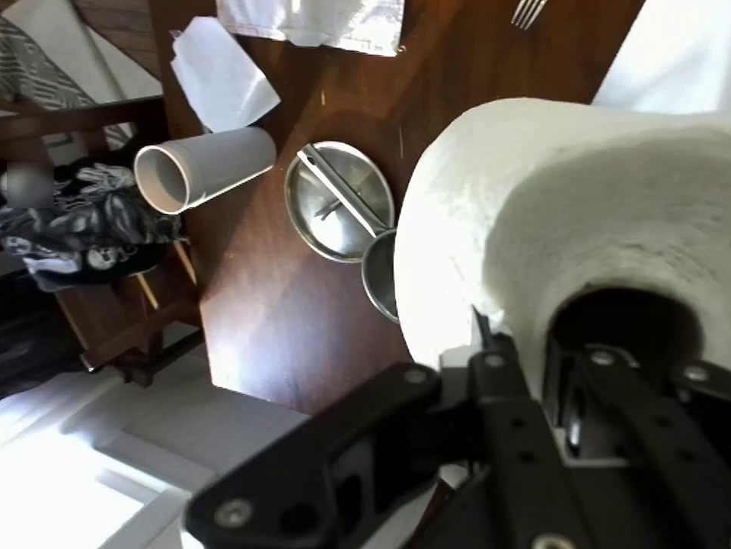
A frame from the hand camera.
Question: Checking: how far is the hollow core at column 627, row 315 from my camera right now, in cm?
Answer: 17.8 centimeters

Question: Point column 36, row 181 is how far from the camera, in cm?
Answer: 98.3 centimeters

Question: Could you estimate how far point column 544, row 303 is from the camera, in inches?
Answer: 6.4 inches

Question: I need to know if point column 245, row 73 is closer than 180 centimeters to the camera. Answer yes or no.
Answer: Yes

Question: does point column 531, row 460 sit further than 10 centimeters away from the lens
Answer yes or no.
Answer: No

